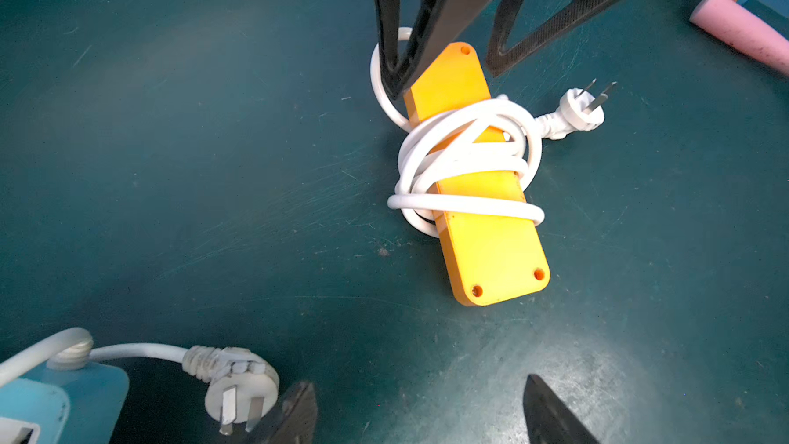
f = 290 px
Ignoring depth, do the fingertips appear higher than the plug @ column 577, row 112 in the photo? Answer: no
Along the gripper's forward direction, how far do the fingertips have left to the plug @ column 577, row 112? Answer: 15.9 cm
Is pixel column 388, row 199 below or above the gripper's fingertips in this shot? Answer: above
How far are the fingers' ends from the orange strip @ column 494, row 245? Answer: 8.4 cm
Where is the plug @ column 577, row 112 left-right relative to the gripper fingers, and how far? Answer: right 11.7 cm
